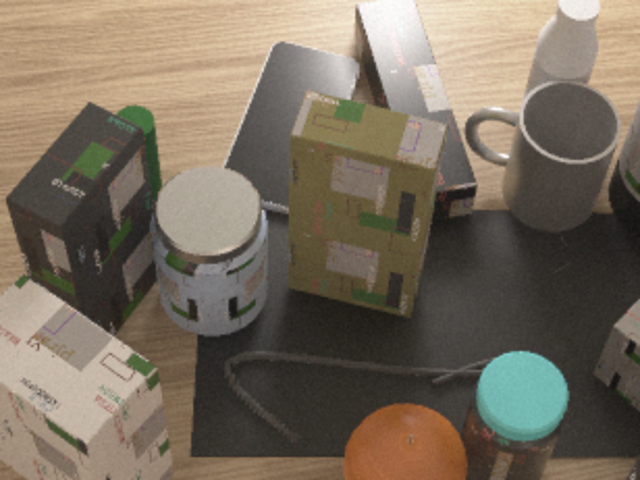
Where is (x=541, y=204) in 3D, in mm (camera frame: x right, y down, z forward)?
(163, -26, 1014)

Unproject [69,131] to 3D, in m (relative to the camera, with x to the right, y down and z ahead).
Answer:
(-0.150, -0.065, 0.859)

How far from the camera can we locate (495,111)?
3.281 feet

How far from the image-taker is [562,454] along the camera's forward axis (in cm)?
94.3

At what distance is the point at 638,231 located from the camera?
1.033 metres

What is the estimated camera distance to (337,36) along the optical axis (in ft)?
3.724

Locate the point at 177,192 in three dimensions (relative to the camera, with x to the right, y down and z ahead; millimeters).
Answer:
(-92, -31, 916)

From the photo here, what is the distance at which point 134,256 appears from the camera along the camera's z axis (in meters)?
0.948

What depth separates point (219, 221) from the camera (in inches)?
35.63

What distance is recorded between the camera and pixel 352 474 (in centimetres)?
87.8

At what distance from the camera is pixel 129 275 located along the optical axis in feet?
3.139

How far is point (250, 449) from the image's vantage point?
94.1 cm
